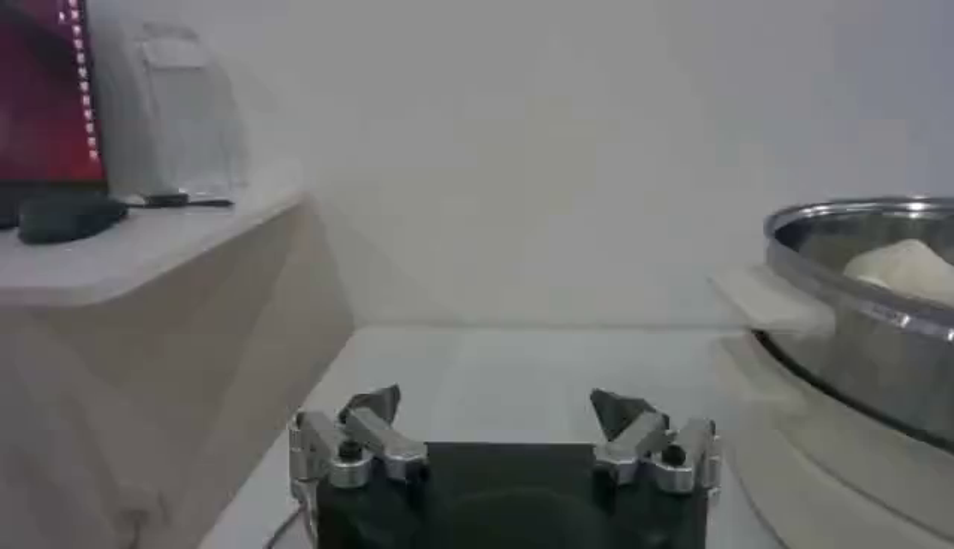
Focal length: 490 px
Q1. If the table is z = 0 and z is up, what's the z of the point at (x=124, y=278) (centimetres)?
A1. 20.3

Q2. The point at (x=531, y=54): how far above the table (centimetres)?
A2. 35.4

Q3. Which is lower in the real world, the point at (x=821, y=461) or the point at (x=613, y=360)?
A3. point at (x=613, y=360)

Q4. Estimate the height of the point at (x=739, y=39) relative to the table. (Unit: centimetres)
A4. 35.8

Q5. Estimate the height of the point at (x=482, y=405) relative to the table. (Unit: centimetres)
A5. 0.0

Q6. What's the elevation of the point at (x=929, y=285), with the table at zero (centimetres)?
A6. 17.4

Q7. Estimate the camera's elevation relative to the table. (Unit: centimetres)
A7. 33.8

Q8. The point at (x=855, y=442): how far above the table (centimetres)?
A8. 12.6

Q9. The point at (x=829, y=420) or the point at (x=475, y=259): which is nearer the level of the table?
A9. point at (x=475, y=259)

